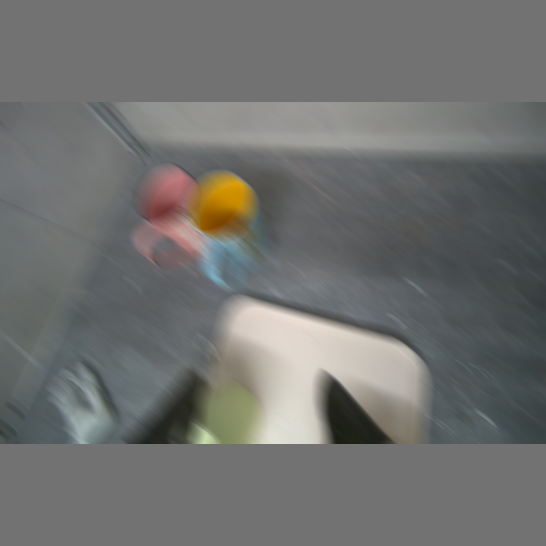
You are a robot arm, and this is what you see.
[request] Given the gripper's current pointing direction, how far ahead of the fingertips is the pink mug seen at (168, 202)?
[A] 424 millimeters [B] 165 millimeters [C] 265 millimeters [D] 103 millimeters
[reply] C
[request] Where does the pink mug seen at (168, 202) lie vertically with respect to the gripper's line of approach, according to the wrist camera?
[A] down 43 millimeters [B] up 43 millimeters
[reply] B
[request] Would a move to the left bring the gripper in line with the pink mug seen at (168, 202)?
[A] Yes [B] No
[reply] A
